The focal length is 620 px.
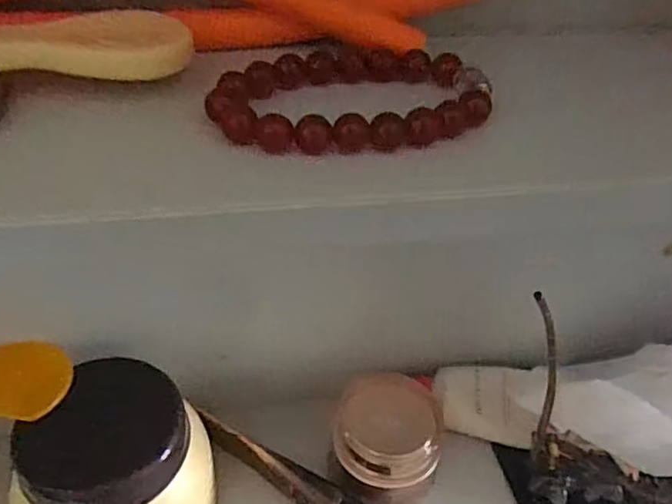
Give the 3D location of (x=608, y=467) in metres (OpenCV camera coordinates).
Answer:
(0.132, 0.104, 0.300)

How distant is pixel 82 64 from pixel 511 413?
0.843 ft

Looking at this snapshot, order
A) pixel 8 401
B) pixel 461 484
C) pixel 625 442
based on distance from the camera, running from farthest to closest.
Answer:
pixel 461 484 > pixel 625 442 > pixel 8 401

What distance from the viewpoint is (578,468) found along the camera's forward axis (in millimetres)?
296

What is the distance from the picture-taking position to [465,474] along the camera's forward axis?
0.308 meters

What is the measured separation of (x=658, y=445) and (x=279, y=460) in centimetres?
16.3

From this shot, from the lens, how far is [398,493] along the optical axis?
0.281m

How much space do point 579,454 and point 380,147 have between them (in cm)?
21.3

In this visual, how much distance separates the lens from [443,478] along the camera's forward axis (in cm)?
30.7

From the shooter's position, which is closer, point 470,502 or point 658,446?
point 658,446

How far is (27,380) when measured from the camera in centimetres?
25.3

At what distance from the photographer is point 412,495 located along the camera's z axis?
282 millimetres

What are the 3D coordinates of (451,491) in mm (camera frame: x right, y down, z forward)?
(56, 117, 302)

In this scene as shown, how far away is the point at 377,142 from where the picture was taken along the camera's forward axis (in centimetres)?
16.2

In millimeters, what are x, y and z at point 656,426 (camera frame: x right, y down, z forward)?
(133, 72, 256)

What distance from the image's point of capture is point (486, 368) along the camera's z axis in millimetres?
325

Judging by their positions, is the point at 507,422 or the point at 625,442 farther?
the point at 507,422

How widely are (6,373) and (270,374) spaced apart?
0.396ft

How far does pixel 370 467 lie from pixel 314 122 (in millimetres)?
183

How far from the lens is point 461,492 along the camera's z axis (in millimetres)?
301

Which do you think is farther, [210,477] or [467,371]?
[467,371]

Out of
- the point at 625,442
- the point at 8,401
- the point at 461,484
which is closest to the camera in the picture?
the point at 8,401

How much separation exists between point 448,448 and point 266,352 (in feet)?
0.349
